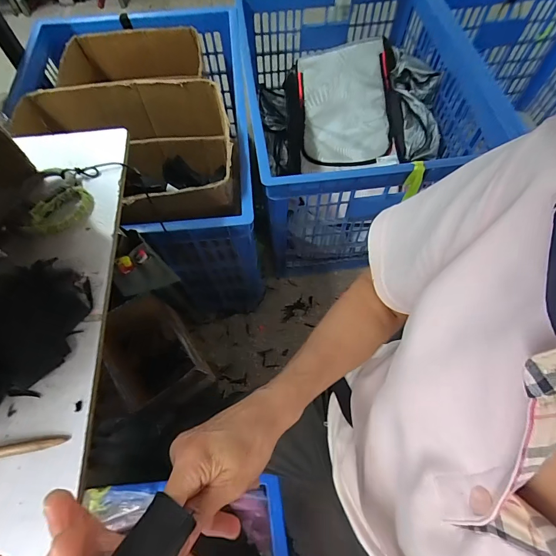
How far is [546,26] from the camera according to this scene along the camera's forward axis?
1.26 meters

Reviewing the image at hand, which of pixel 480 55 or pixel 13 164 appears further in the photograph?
pixel 480 55

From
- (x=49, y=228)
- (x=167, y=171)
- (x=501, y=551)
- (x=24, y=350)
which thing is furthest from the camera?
(x=167, y=171)

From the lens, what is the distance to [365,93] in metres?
1.25

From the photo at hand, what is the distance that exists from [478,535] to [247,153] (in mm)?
772

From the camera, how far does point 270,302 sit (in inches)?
46.16

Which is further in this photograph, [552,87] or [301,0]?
[552,87]

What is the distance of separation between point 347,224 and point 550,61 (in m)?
1.14

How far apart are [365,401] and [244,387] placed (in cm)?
70.0

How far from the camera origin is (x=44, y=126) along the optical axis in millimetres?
902

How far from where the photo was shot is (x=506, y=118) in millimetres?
1511

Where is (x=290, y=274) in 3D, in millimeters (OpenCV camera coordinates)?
(42, -13, 1201)

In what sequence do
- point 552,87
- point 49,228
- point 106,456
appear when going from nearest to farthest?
point 49,228
point 106,456
point 552,87

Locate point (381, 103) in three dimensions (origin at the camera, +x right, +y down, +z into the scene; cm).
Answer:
(36.8, -62.1, 124.1)

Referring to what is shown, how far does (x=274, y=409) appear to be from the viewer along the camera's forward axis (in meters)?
0.28

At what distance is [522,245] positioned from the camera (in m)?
0.18

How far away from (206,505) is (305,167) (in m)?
1.13

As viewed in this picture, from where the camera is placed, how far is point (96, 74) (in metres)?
1.11

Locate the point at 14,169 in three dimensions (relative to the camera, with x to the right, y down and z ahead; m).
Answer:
(-0.376, -0.155, 0.498)

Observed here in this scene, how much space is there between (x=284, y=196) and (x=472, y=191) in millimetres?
630

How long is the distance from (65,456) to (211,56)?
4.044 ft

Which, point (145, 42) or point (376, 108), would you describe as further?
point (376, 108)

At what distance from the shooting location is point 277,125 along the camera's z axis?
130.5 cm
